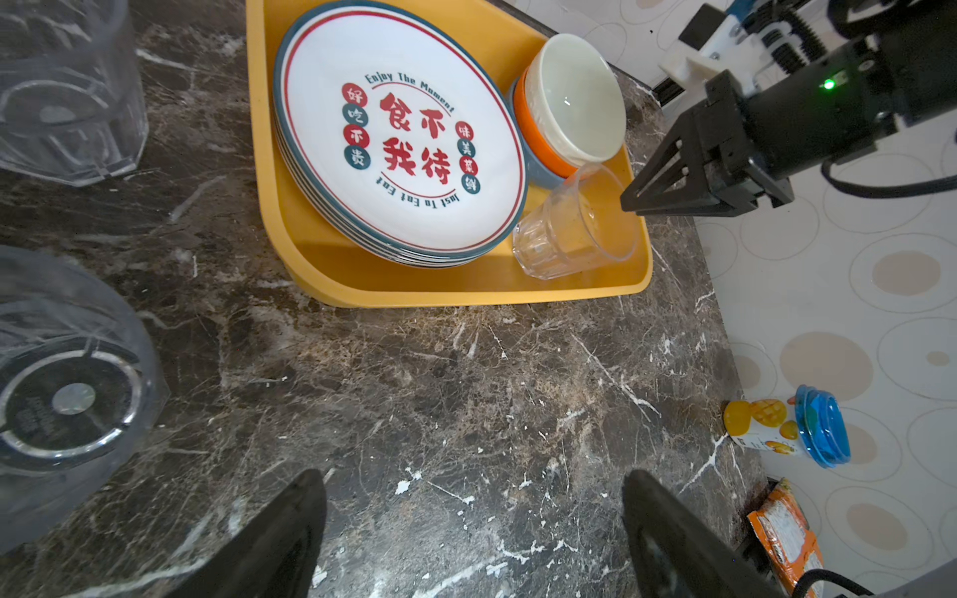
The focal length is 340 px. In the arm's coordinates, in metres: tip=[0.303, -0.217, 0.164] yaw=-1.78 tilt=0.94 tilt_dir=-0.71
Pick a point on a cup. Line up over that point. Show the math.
Cup: at (576, 235)
Going straight down, the gripper lands at: (339, 451)
Gap right in the image ≈ 0.146 m
Gap up in the image ≈ 0.150 m
Image right, in the arm's axes = (cos(yaw), sin(yaw)) = (cos(-1.78), sin(-1.78)) = (-0.208, -0.978)
Image up, in the arm's axes = (-sin(yaw), cos(yaw)) = (0.978, -0.208)
Move = gap right * image right + gap up * image up = 0.146 * (-0.208, -0.978) + 0.150 * (0.978, -0.208) = (0.116, -0.174) m
New position = tip + move = (0.303, -0.217) + (0.116, -0.174) = (0.419, -0.391) m
Distance to move = sqrt(0.116^2 + (-0.174)^2) = 0.209 m
Lined up already (within 0.02 m)? 0.209 >= 0.02, so no
